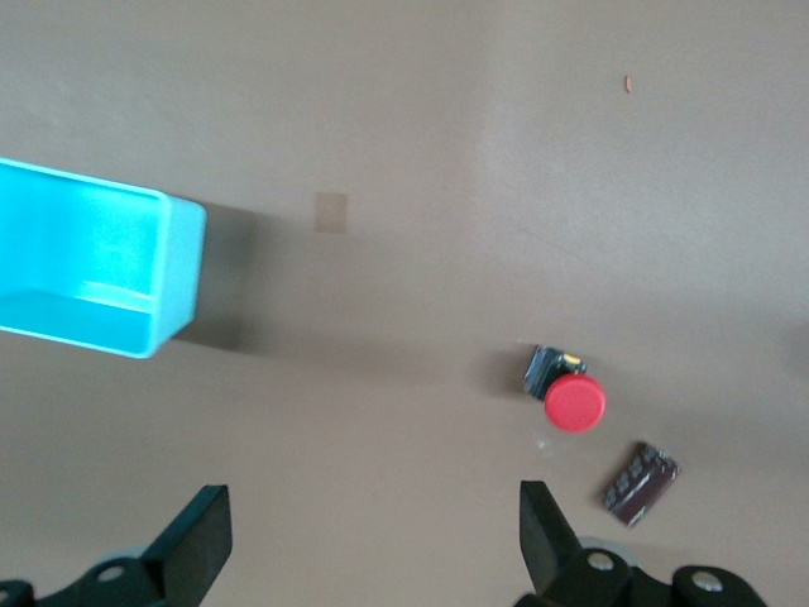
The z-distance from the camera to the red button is 0.309 m.
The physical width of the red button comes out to 0.037 m.
